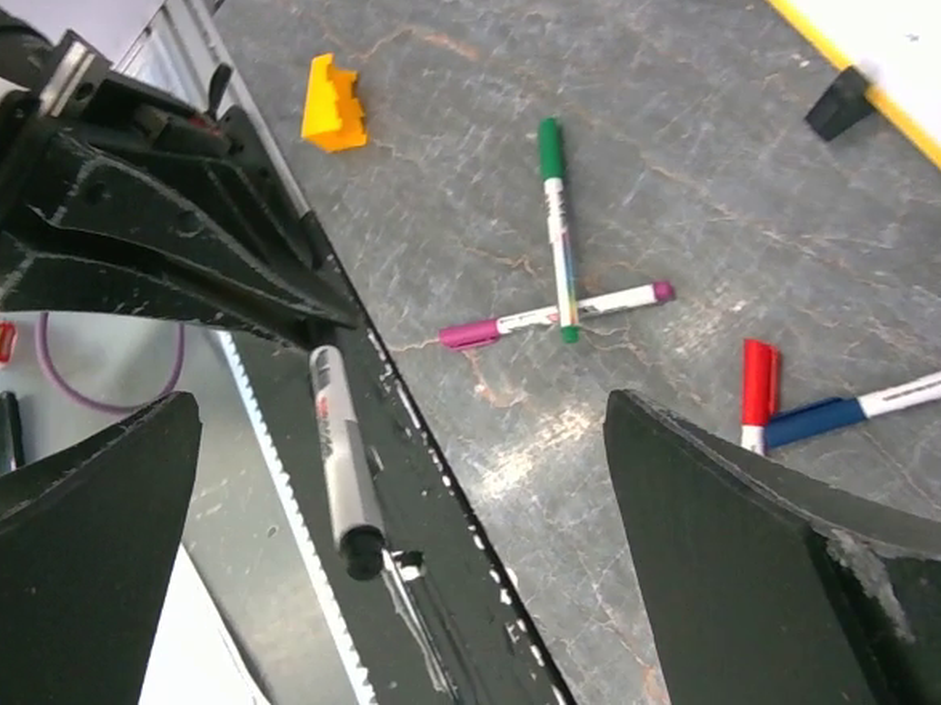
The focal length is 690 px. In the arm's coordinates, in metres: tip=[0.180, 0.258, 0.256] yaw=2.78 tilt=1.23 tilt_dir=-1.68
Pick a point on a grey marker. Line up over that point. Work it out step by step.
Grey marker: at (358, 519)
Where the gripper would land: (689, 462)
Gap right in the picture ≈ -0.012 m
Gap up in the picture ≈ -0.024 m
Picture right, in the arm's axes = (cos(yaw), sin(yaw)) = (cos(2.78), sin(2.78)) = (-0.935, 0.354)
Picture up, in the arm's axes = (-sin(yaw), cos(yaw)) = (-0.354, -0.935)
Move = gap right · picture right + gap up · picture up = -0.012 · (-0.935, 0.354) + (-0.024) · (-0.354, -0.935) = (0.020, 0.018) m
Goal = tip + move = (0.180, 0.258) + (0.020, 0.018) = (0.200, 0.276) m
Distance to move = √(0.020² + 0.018²) = 0.027 m
Lined up already (within 0.02 m)? 0.027 ≥ 0.02, so no
